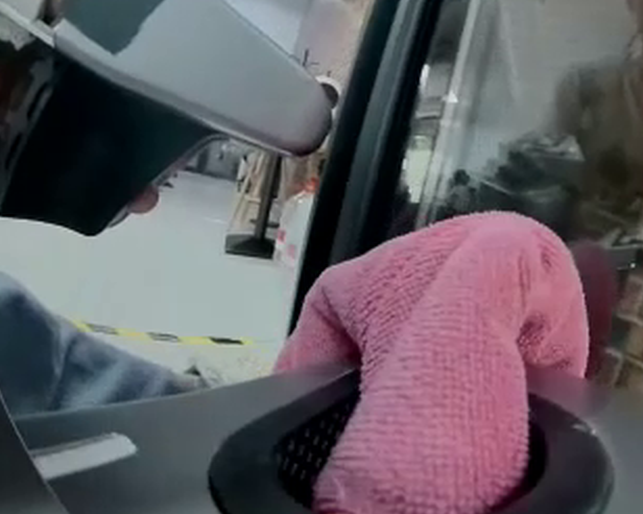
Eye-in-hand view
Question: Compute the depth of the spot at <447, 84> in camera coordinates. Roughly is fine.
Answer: Roughly 6 inches

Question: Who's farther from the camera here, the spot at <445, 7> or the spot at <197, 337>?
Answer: The spot at <197, 337>

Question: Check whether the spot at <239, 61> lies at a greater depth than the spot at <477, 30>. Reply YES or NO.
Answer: NO

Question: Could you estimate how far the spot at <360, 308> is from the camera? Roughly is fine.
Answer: Roughly 4 inches

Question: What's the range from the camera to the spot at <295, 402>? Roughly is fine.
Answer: Roughly 3 inches

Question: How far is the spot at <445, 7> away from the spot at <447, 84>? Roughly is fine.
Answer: Roughly 2 inches

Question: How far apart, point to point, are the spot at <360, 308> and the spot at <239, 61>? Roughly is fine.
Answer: Roughly 3 inches

